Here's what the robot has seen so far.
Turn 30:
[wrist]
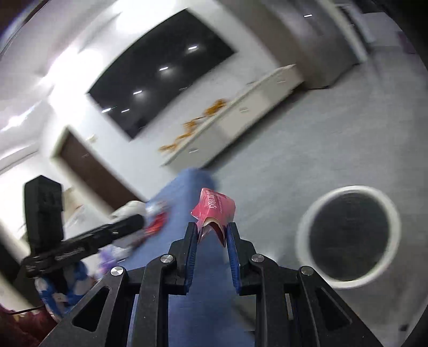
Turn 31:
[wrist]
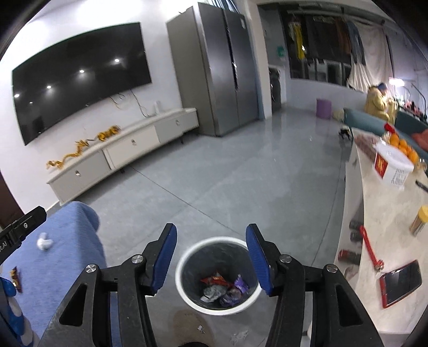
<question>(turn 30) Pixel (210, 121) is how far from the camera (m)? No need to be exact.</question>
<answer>1.5 metres</answer>
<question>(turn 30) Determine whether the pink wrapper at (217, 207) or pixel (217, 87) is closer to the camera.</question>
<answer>the pink wrapper at (217, 207)</answer>
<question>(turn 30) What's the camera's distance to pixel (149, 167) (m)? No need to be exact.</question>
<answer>1.8 metres</answer>
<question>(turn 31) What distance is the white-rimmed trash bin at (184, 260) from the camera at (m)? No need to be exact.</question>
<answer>0.5 metres</answer>
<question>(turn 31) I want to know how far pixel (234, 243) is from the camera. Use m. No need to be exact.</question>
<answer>0.5 metres</answer>
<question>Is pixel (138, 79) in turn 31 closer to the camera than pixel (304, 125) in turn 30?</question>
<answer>nope</answer>
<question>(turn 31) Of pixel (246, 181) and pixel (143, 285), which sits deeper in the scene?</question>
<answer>pixel (246, 181)</answer>
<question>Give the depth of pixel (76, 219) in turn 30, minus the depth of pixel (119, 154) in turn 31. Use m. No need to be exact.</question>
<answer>0.5 metres</answer>
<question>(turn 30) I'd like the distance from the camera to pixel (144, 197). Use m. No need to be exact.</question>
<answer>2.0 metres</answer>
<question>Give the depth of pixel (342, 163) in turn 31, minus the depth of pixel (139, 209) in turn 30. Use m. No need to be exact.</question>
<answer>1.0 metres</answer>
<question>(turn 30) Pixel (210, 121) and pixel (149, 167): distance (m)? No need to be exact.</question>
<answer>0.9 metres</answer>
